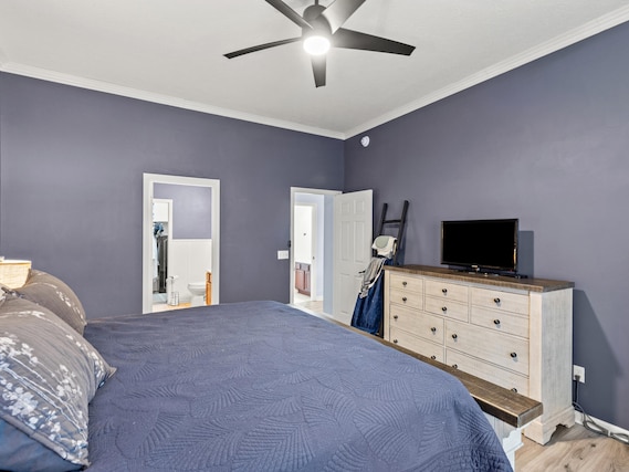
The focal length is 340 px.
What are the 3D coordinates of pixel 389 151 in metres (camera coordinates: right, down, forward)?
(0.95, -1.06, 4.24)

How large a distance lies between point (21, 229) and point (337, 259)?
354 centimetres

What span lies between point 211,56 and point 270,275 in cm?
261

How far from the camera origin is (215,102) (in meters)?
3.90

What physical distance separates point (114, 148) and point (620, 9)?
4.37 meters

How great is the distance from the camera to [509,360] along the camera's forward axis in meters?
2.40

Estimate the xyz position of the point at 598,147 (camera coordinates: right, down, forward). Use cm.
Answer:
(202, -63, 237)

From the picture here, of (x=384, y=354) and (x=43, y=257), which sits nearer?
(x=384, y=354)

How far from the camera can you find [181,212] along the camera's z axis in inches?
228

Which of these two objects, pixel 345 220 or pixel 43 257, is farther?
pixel 345 220

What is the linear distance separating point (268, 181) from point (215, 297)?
63.6 inches

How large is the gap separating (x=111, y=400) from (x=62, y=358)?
8.3 inches

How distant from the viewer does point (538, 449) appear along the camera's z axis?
2.16 m

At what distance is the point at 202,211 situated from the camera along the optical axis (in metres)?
5.96

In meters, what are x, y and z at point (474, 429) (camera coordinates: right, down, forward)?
(0.56, 0.68, 1.18)

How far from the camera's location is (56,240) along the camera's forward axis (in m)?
3.31

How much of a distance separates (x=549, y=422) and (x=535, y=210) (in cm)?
156

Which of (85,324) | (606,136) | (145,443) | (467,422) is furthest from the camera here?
(606,136)

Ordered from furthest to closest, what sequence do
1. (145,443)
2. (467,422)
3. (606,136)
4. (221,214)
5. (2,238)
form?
(221,214) → (2,238) → (606,136) → (467,422) → (145,443)

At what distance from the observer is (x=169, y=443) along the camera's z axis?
0.88m

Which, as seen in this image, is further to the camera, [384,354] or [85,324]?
[85,324]

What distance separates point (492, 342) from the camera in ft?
8.23

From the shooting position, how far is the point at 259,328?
1.92 metres
